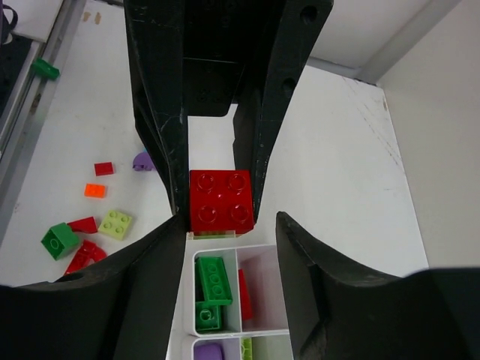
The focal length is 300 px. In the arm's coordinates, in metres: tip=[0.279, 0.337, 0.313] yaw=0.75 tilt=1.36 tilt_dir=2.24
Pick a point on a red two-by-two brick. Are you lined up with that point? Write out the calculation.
Red two-by-two brick: pixel (220, 193)
Going straight down, the gripper lands at: (231, 220)
Offset right in the picture: about -0.006 m
Offset up in the picture: about 0.014 m
Picture right, in the arm's axes = (cos(yaw), sin(yaw)) = (cos(0.75), sin(0.75)) = (0.732, 0.682)
Picture up, in the arm's axes = (-sin(yaw), cos(yaw)) = (-0.682, 0.732)
Move = offset right * picture right + offset up * picture up = -0.006 * (0.732, 0.682) + 0.014 * (-0.682, 0.732) = (-0.014, 0.006) m
New position = tip + move = (0.279, 0.337) + (-0.014, 0.006) = (0.265, 0.343) m
Length of the move = sqrt((-0.014)^2 + 0.006^2) = 0.015 m
Lined up (within 0.02 m)? 0.015 < 0.02, so yes
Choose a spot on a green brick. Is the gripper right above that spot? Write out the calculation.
Green brick: pixel (61, 240)
Going straight down, the gripper lands at: (231, 220)
Offset right in the picture: about -0.118 m
Offset up in the picture: about 0.046 m (measured in the arm's xy plane; from this camera angle, the point appears below the landing spot)
Picture right, in the arm's axes = (cos(yaw), sin(yaw)) = (cos(0.75), sin(0.75)) = (0.732, 0.682)
Picture up, in the arm's axes = (-sin(yaw), cos(yaw)) = (-0.682, 0.732)
Move = offset right * picture right + offset up * picture up = -0.118 * (0.732, 0.682) + 0.046 * (-0.682, 0.732) = (-0.118, -0.047) m
New position = tip + move = (0.279, 0.337) + (-0.118, -0.047) = (0.161, 0.290) m
Length of the move = sqrt((-0.118)^2 + (-0.047)^2) = 0.127 m
Lined up (within 0.02 m)? 0.127 >= 0.02, so no
